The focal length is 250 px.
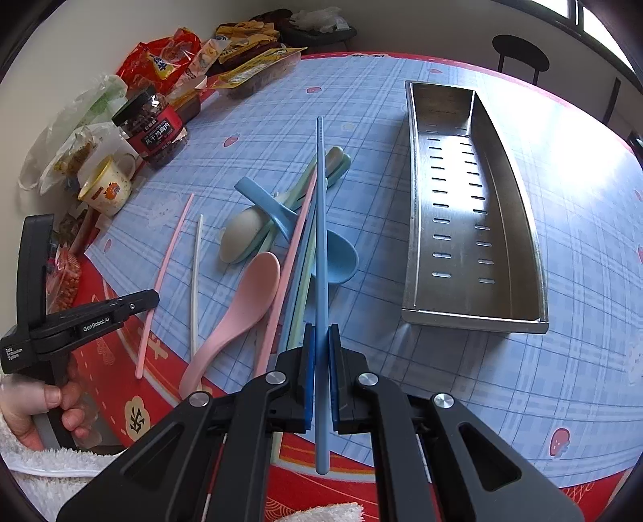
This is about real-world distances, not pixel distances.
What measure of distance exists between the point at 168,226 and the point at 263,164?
143mm

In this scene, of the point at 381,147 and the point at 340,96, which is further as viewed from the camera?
the point at 340,96

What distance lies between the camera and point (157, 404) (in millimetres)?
175

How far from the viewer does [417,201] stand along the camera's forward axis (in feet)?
0.500

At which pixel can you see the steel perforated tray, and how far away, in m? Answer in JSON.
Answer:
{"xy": [518, 224], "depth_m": 0.140}

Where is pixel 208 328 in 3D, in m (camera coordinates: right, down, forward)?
(-0.097, 0.054, 0.197)

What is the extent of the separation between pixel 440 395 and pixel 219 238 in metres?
0.233

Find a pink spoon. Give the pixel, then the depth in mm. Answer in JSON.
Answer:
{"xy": [245, 297], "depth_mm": 179}

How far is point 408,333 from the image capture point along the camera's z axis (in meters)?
0.158

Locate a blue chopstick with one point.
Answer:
(320,209)

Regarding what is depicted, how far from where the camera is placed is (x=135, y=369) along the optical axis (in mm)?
198

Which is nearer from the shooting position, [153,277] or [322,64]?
[153,277]

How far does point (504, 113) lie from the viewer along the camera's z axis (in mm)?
227

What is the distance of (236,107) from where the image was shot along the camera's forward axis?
374 millimetres

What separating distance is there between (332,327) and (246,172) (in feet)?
0.760

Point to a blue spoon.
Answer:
(333, 257)

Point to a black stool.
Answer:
(520,48)

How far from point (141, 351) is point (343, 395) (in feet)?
0.789

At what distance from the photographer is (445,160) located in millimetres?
211

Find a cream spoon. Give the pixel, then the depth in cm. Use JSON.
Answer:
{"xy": [237, 237], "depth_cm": 20.3}

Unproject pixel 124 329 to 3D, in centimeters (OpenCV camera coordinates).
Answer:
(-23.7, 7.6, 22.3)

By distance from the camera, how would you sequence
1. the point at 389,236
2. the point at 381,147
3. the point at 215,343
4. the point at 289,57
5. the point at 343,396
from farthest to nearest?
1. the point at 289,57
2. the point at 381,147
3. the point at 389,236
4. the point at 215,343
5. the point at 343,396

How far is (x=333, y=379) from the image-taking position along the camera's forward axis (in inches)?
3.11
